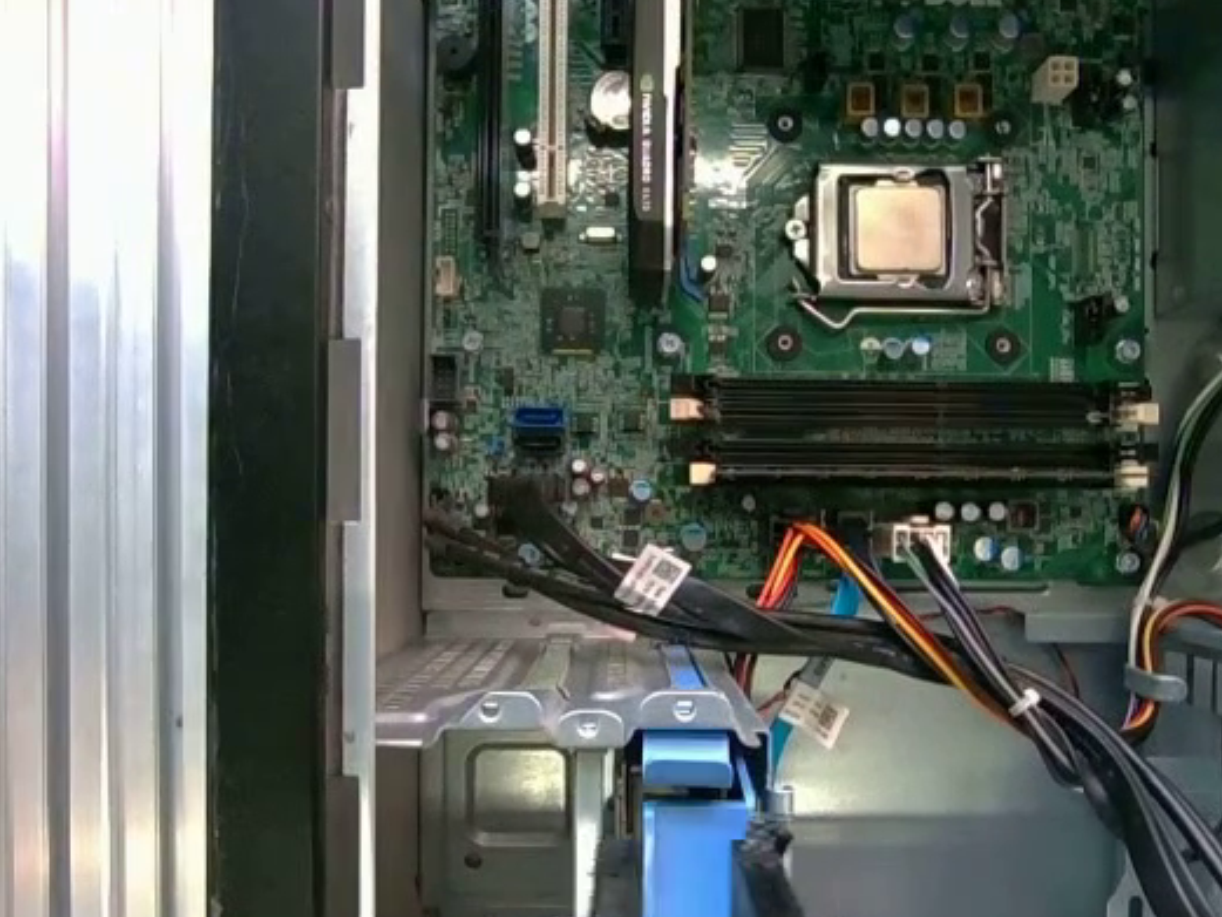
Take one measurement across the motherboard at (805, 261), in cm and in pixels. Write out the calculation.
Physical size ~ 24.7 cm
Edges: (430, 261), (1148, 261)
Size in the image = 1148 - 430 = 718 px
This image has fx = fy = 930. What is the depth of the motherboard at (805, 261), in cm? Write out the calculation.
Distance = focal length * physical size / size in the image = 930 * 24.7 / 718 = 32.0 cm
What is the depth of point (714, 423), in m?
0.306
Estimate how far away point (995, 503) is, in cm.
30.7
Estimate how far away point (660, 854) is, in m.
0.173
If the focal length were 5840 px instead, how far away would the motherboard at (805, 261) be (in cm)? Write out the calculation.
Distance = focal length * physical size / size in the image = 5840 * 24.7 / 718 = 200.9 cm
